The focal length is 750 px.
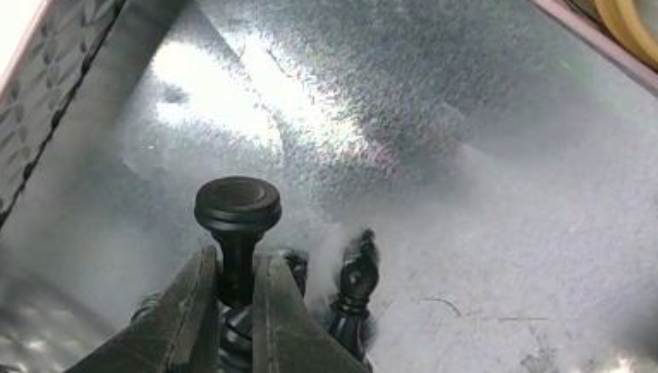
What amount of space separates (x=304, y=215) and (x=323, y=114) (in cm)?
2.7

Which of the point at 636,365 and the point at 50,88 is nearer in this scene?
the point at 50,88

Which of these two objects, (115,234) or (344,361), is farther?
(115,234)

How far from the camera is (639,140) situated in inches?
6.88

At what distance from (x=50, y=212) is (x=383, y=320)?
0.309 feet

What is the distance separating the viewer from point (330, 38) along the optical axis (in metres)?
0.17

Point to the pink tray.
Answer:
[42,97]

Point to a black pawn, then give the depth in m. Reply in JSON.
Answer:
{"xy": [237, 208], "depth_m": 0.130}

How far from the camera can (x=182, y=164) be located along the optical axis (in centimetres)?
18.9

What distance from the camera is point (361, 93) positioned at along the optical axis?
17.8cm

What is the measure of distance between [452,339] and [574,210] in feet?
0.15

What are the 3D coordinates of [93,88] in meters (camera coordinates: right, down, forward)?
(-0.060, -0.025, 0.184)

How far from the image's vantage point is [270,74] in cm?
17.9

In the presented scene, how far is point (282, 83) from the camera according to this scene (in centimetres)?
17.9

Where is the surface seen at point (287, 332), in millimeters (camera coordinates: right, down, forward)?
(-6, 19, 99)

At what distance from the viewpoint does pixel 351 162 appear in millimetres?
184

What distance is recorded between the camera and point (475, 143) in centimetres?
17.9

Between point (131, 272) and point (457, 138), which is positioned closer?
point (457, 138)

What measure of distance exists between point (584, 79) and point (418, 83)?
3.7 centimetres
